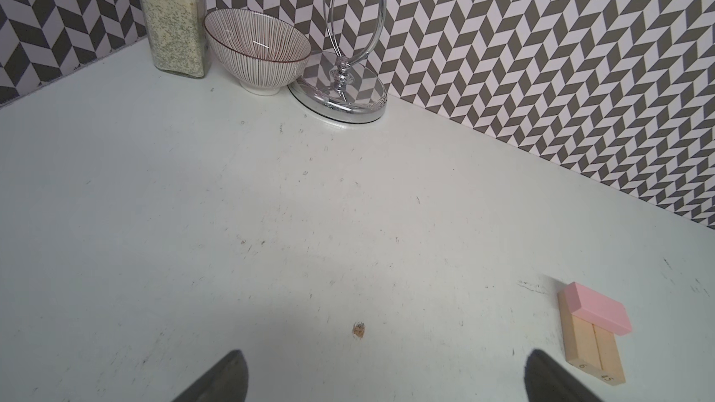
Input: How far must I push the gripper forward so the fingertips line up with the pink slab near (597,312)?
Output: 14.2 cm
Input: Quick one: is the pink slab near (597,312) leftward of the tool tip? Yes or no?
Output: no
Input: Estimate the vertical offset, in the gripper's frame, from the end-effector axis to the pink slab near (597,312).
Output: down: 13.0 cm
